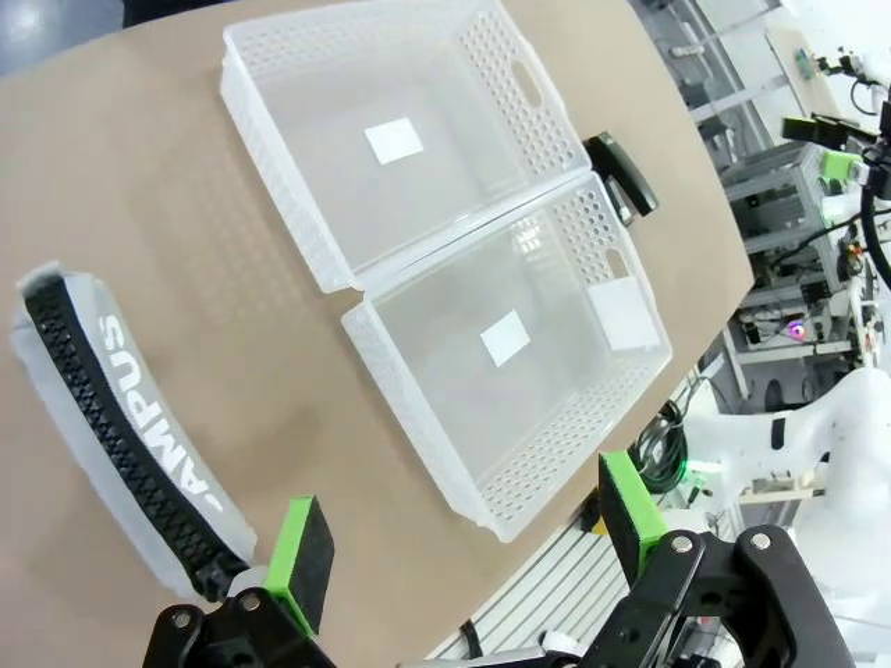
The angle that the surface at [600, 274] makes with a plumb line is 4°.
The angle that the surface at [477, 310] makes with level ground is 1°.
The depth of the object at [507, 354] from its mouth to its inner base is 7.1 cm.
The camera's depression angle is 56°.
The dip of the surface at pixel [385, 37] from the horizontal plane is 84°.
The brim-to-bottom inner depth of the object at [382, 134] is 7.1 cm.
